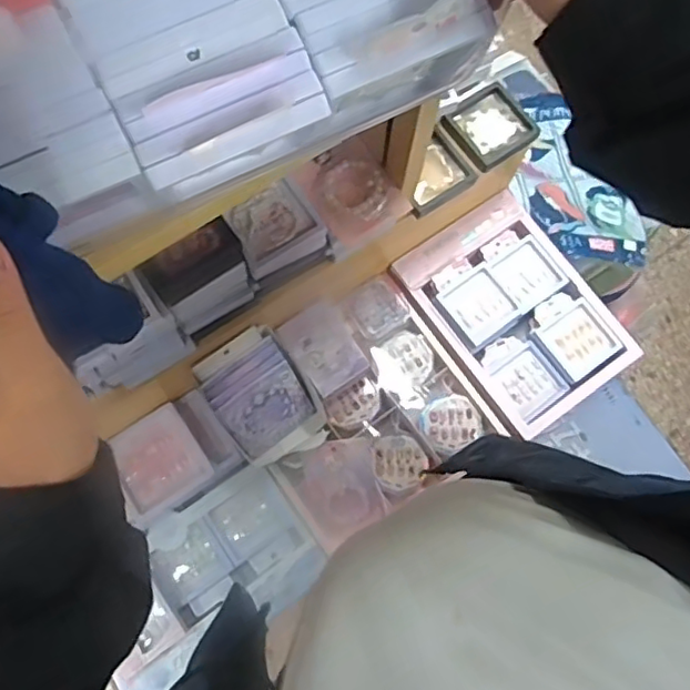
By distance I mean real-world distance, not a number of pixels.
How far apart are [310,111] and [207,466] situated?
23.93 inches

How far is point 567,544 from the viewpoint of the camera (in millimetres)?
344

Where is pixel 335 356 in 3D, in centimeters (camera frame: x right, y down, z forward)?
(-1.2, 1.5, 85.3)

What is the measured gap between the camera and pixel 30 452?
0.247m

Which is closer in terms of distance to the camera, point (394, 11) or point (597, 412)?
point (394, 11)

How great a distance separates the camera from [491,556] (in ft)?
1.163

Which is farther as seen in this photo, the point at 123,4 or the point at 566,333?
the point at 566,333

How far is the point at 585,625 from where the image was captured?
0.281 meters

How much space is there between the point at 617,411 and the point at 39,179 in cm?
151.0

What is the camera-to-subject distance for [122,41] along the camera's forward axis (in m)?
0.293

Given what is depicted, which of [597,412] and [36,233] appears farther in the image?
[597,412]

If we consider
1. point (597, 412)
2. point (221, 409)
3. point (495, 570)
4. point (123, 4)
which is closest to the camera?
point (123, 4)

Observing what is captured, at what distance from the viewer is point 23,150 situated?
0.283 meters

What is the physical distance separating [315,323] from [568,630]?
60.5cm

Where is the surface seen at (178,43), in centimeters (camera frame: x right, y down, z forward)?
(-7.5, -13.6, 29.7)

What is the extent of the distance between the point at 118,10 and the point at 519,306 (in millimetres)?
724

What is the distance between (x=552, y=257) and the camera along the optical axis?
3.120 ft

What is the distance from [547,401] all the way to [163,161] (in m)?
0.738

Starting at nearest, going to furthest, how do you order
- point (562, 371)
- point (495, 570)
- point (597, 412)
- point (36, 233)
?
1. point (36, 233)
2. point (495, 570)
3. point (562, 371)
4. point (597, 412)

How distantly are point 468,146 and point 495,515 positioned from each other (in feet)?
1.754

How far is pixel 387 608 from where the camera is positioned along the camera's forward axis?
362mm

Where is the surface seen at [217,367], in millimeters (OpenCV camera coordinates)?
(-155, 28, 804)

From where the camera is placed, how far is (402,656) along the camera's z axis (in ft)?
1.063
